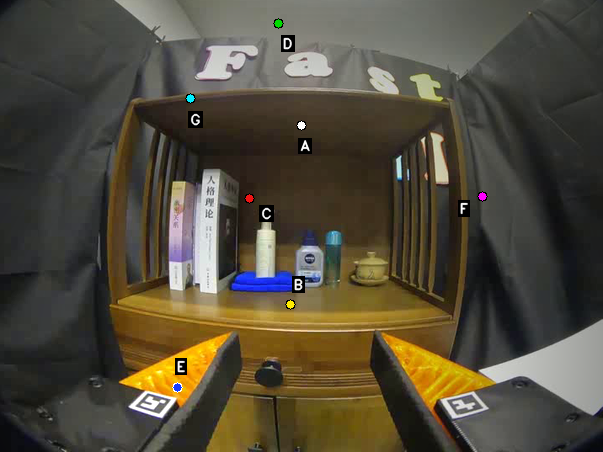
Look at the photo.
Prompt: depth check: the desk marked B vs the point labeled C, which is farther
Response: The point labeled C sits farther back.

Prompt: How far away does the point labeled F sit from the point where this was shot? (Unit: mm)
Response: The camera is 1038mm from the point labeled F.

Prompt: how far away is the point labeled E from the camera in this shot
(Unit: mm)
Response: Roughly 79mm.

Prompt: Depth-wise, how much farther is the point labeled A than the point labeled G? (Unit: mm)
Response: The point labeled A is farther by 127mm.

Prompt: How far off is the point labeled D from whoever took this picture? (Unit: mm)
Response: Looks like 1267mm.

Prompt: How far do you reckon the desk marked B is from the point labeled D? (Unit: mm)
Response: 1814mm

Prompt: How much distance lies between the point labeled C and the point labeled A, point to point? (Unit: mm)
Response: 281mm

